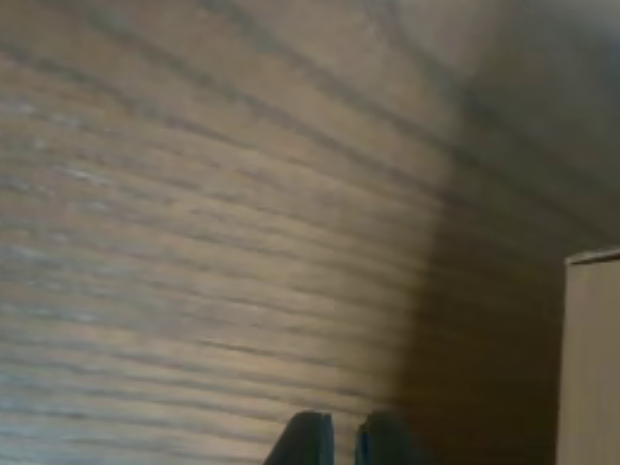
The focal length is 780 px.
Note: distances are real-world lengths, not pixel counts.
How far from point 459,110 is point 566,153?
0.049 metres

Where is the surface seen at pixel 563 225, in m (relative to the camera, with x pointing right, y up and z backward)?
(0.085, 0.003, -0.257)

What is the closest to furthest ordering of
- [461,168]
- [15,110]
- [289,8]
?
1. [15,110]
2. [289,8]
3. [461,168]

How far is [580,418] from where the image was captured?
0.157m

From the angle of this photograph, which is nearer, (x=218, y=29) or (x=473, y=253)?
(x=218, y=29)

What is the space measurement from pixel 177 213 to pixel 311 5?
6.3 cm

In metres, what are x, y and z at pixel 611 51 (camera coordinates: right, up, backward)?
(0.102, 0.061, -0.254)

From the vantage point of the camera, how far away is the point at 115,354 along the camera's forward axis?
0.188 m

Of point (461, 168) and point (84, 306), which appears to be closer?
point (84, 306)

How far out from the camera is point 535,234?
0.250 meters

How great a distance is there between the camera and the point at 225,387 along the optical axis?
0.204 meters

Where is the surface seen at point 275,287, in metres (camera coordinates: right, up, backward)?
(-0.009, -0.014, -0.206)

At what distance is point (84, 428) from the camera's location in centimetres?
18.8

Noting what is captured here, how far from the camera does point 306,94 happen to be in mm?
201

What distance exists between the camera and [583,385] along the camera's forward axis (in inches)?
6.19

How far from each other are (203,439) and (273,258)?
49 mm

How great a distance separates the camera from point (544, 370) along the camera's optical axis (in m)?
0.263

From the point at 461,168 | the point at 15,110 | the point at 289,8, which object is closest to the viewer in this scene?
the point at 15,110

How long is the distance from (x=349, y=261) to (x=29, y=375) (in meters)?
0.086

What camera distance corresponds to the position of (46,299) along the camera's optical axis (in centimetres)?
17.8

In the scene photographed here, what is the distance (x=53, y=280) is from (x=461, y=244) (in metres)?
0.119

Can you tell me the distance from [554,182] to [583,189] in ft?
0.048

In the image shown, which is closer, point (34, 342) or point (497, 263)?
point (34, 342)
